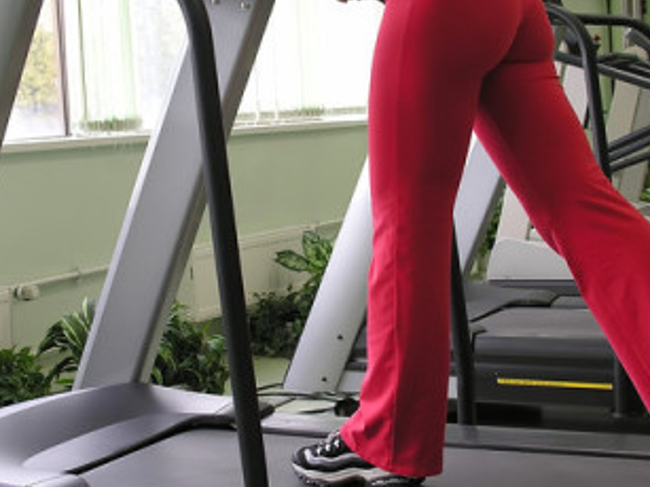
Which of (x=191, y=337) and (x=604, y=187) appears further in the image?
(x=191, y=337)

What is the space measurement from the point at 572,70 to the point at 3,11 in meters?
3.28

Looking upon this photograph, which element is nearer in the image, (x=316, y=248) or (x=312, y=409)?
(x=312, y=409)

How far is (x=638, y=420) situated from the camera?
12.4 feet

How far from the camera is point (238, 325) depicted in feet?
6.30

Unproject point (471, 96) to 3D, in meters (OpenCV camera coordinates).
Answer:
(0.23, -0.23, 2.09)

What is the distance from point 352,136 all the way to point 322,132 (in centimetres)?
34

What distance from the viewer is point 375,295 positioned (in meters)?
2.16

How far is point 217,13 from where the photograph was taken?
3.07 metres

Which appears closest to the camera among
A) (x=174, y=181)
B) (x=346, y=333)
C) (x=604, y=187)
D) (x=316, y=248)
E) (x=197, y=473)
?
(x=604, y=187)

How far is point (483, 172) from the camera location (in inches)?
173

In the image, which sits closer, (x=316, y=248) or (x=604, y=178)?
(x=604, y=178)

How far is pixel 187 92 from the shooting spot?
309 cm

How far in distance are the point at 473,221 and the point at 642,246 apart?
2.24m

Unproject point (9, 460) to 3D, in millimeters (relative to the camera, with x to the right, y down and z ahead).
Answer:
(-603, 415, 2584)

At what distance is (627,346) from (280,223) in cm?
421

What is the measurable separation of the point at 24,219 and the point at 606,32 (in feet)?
24.8

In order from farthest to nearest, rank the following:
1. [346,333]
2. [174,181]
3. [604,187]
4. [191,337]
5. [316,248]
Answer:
[316,248]
[191,337]
[346,333]
[174,181]
[604,187]

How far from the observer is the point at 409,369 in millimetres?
2136

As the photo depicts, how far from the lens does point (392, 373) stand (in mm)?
2141

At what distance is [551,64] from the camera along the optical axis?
224cm

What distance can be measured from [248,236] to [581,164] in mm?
3826

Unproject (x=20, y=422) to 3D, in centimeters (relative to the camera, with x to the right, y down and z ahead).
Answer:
(-63, 37, 278)
